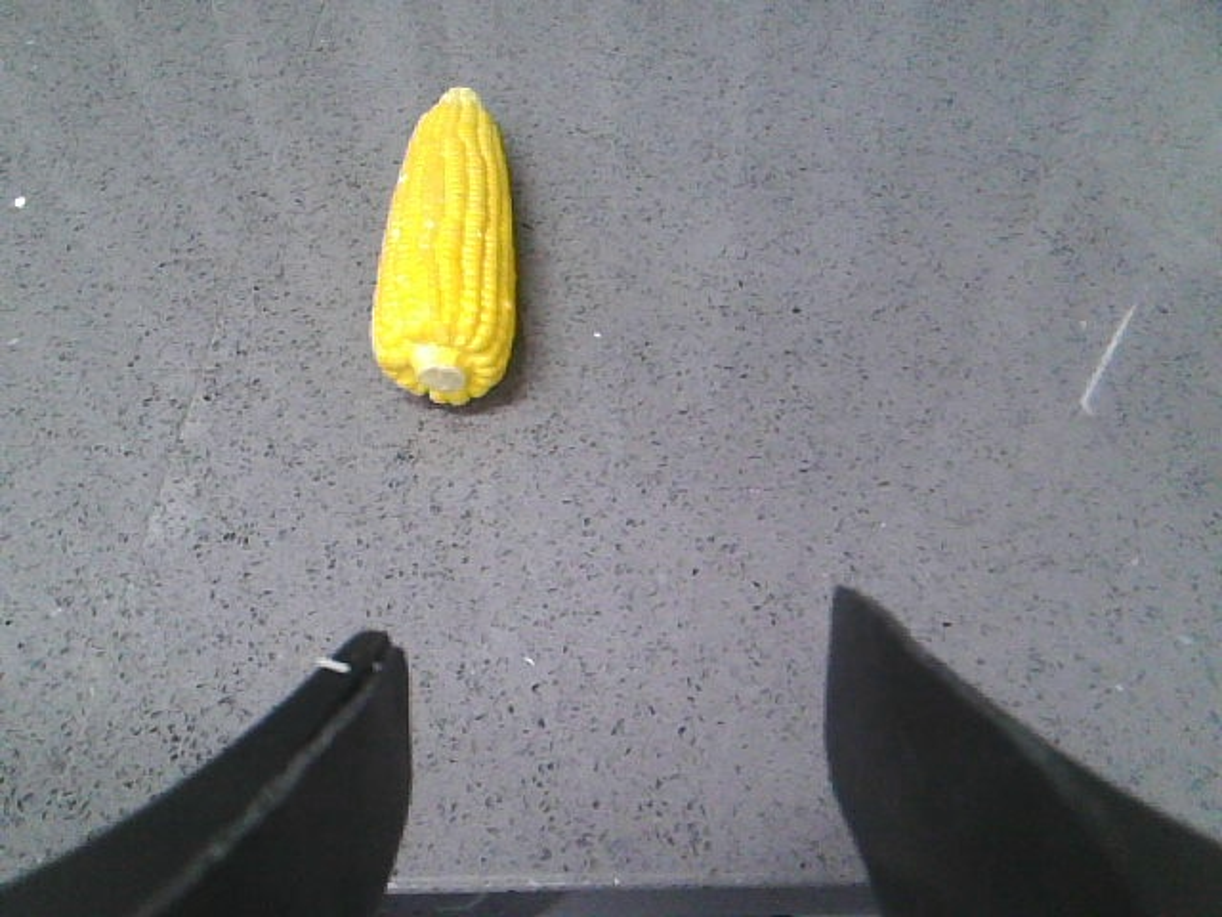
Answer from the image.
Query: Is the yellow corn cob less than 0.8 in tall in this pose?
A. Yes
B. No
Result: B. No
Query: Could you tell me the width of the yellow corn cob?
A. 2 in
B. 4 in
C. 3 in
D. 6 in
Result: A. 2 in
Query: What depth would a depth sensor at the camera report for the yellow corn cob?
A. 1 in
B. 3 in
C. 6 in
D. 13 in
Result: D. 13 in
